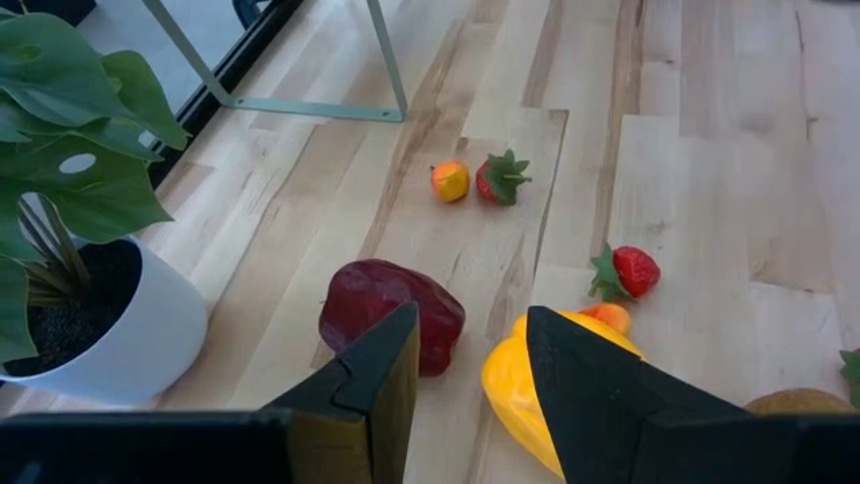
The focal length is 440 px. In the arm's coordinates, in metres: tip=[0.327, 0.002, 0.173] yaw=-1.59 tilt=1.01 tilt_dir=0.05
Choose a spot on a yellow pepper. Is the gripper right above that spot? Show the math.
Yellow pepper: pixel (505, 375)
Going straight down, the gripper lands at: (488, 461)
Gap right in the image ≈ 0.012 m
Gap up in the image ≈ 0.025 m
Image right, in the arm's axes = (cos(yaw), sin(yaw)) = (cos(-1.59), sin(-1.59)) = (-0.019, -1.000)
Image up, in the arm's axes = (-sin(yaw), cos(yaw)) = (1.000, -0.019)
Move = gap right × image right + gap up × image up = 0.012 × (-0.019, -1.000) + 0.025 × (1.000, -0.019) = (0.025, -0.012) m
Goal = tip + move = (0.327, 0.002) + (0.025, -0.012) = (0.352, -0.010) m
Distance to move = √(0.025² + (-0.012)²) = 0.028 m
Lined up (within 0.02 m)? 0.028 ≥ 0.02, so no
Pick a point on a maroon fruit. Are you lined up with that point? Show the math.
Maroon fruit: pixel (371, 287)
Going straight down, the gripper lands at: (488, 461)
Gap right in the image ≈ -0.059 m
Gap up in the image ≈ 0.078 m
Image right, in the arm's axes = (cos(yaw), sin(yaw)) = (cos(-1.59), sin(-1.59)) = (-0.019, -1.000)
Image up, in the arm's axes = (-sin(yaw), cos(yaw)) = (1.000, -0.019)
Move = gap right × image right + gap up × image up = -0.059 × (-0.019, -1.000) + 0.078 × (1.000, -0.019) = (0.079, 0.058) m
Goal = tip + move = (0.327, 0.002) + (0.079, 0.058) = (0.406, 0.060) m
Distance to move = √(0.079² + 0.058²) = 0.098 m
Lined up (within 0.02 m)? 0.098 ≥ 0.02, so no
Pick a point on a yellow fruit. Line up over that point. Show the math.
Yellow fruit: pixel (449, 180)
Going straight down, the gripper lands at: (488, 461)
Gap right in the image ≈ -0.015 m
Gap up in the image ≈ 0.185 m
Image right, in the arm's axes = (cos(yaw), sin(yaw)) = (cos(-1.59), sin(-1.59)) = (-0.019, -1.000)
Image up, in the arm's axes = (-sin(yaw), cos(yaw)) = (1.000, -0.019)
Move = gap right × image right + gap up × image up = -0.015 × (-0.019, -1.000) + 0.185 × (1.000, -0.019) = (0.185, 0.011) m
Goal = tip + move = (0.327, 0.002) + (0.185, 0.011) = (0.512, 0.013) m
Distance to move = √(0.185² + 0.011²) = 0.185 m
Already lined up (within 0.02 m)? 0.185 ≥ 0.02, so no
